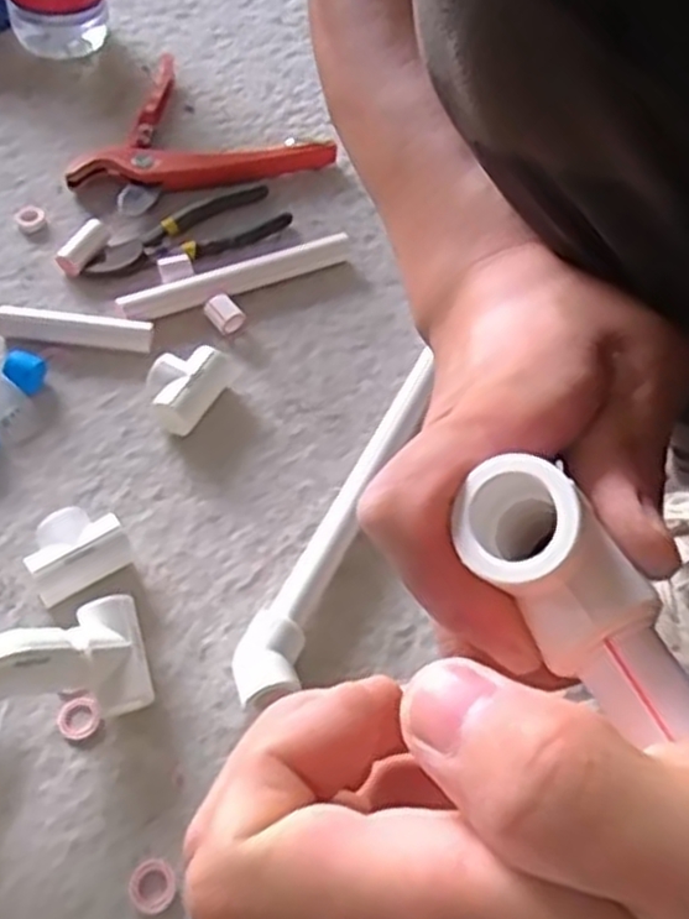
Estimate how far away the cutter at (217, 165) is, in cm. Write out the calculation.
Edge pixels: (74, 164), (333, 164)
True size across the view ≈ 20.9 cm
Apparent size = 333 - 74 = 259 px
Focal length ≈ 930 px
Distance from the camera = focal length * true size / apparent size = 930 * 20.9 / 259 = 75.0 cm
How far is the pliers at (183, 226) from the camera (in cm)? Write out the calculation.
Edge pixels: (81, 274), (264, 185)
True size across the view ≈ 15.1 cm
Apparent size = sqrt((264 - 81)^2 + (274 - 185)^2) = 203 px
Distance from the camera = focal length * true size / apparent size = 930 * 15.1 / 203 = 69.2 cm
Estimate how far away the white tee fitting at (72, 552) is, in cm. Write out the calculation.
Edge pixels: (28, 574), (121, 523)
True size across the view ≈ 5.9 cm
Apparent size = sqrt((121 - 28)^2 + (574 - 523)^2) = 106 px
Distance from the camera = focal length * true size / apparent size = 930 * 5.9 / 106 = 51.8 cm
